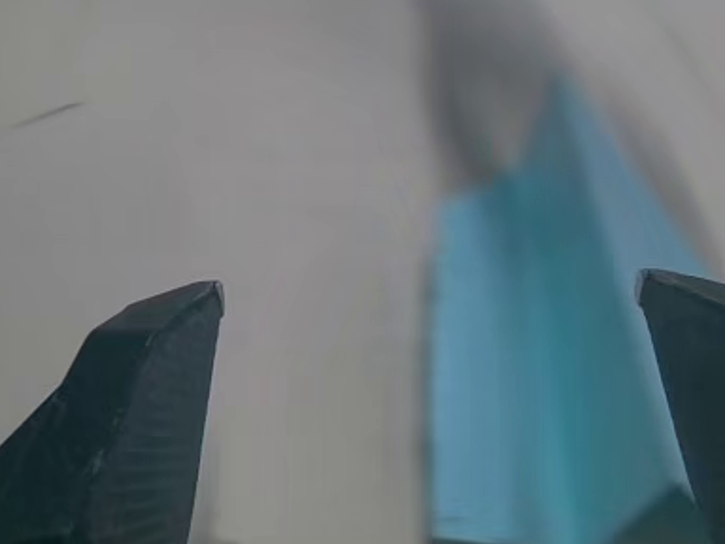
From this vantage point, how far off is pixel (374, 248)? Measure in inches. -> Roughly 7.5 inches.
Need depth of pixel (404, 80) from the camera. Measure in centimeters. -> 23.8 centimeters or so.
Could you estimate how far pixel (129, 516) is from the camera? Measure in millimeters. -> Somewhere near 69 millimeters.
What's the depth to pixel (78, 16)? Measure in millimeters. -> It's about 209 millimeters away.
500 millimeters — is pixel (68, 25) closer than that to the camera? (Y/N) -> Y
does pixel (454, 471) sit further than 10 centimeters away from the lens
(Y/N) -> Y
